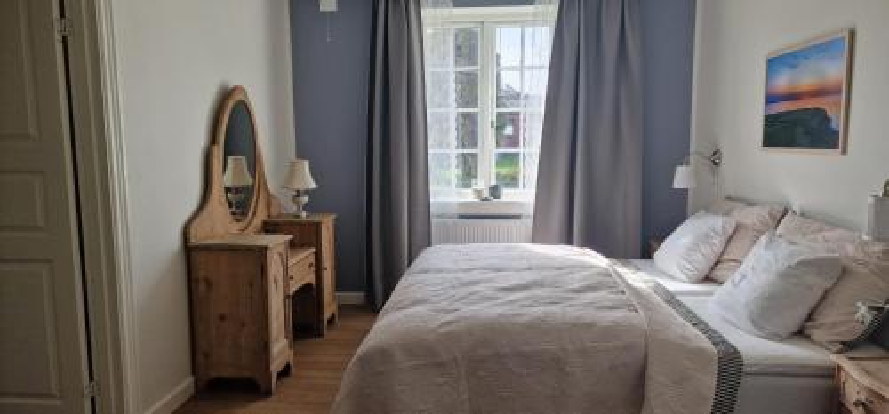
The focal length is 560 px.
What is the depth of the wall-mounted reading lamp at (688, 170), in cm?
364.5
